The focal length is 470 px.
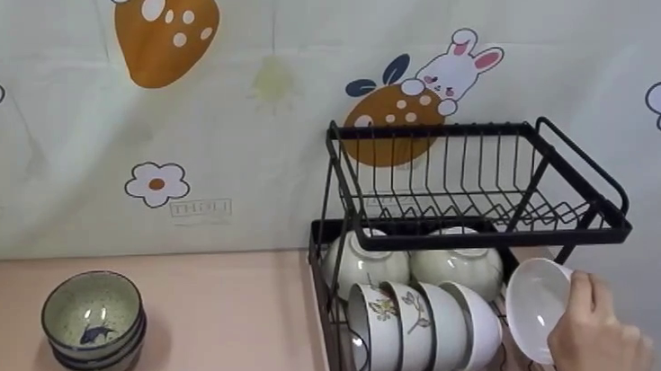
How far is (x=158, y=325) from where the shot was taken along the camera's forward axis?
2.057ft

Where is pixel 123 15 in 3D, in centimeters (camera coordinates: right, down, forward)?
(-21.8, -18.1, 46.6)

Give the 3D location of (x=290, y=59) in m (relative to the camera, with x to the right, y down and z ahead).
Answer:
(-0.046, -0.145, 0.537)

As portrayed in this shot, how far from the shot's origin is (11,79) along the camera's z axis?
484 mm

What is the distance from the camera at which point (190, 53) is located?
18.80 inches

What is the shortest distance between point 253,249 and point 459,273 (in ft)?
1.00

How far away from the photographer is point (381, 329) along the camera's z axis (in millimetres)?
542

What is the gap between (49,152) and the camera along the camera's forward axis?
1.845 feet

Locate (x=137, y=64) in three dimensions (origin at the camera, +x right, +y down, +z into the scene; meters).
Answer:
(-0.211, -0.133, 0.485)

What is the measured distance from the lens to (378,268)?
660mm

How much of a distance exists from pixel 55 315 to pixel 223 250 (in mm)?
277

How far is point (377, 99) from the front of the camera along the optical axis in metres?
0.61

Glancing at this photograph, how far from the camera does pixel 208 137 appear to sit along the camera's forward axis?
58.8cm

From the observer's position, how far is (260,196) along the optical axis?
2.219ft

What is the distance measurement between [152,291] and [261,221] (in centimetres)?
19.4
